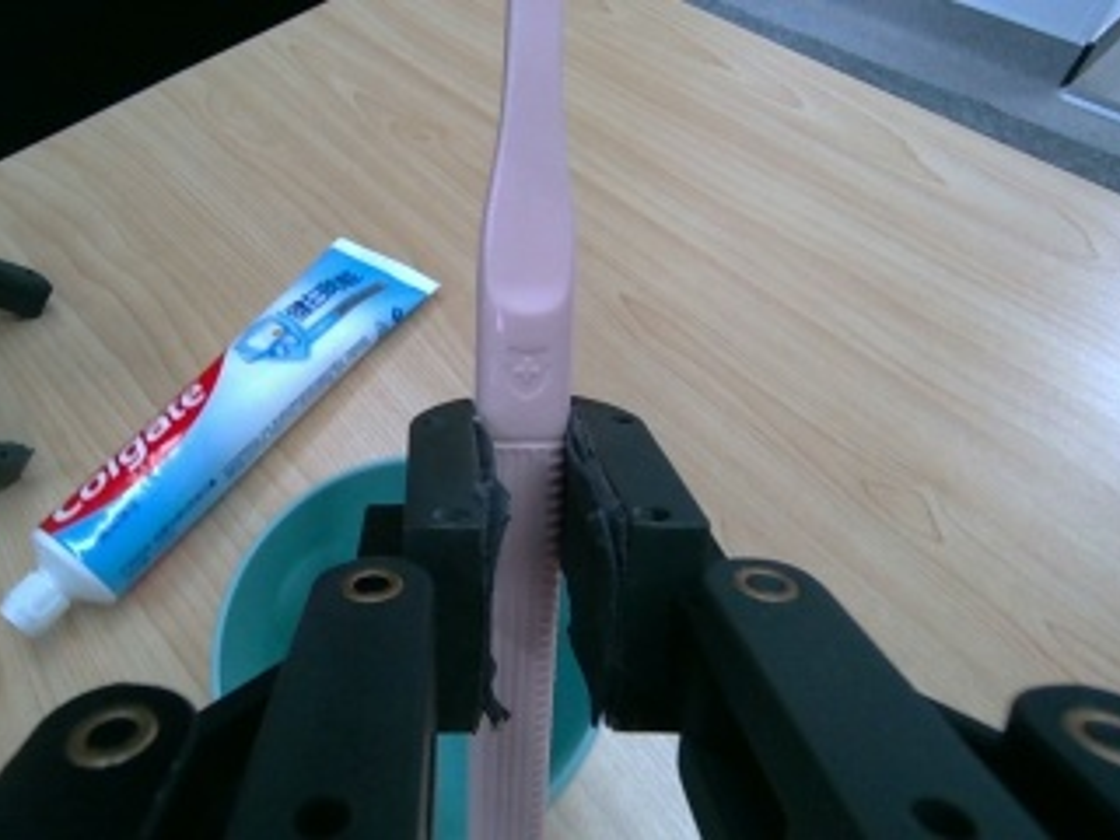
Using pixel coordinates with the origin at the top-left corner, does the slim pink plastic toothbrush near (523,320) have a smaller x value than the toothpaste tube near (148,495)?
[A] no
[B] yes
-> [A] no
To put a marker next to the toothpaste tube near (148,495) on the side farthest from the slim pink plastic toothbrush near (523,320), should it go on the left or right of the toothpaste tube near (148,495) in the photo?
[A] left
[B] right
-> [A] left
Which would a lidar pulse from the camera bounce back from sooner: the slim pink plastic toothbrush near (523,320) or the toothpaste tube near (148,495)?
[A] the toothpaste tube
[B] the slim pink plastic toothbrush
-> [B] the slim pink plastic toothbrush
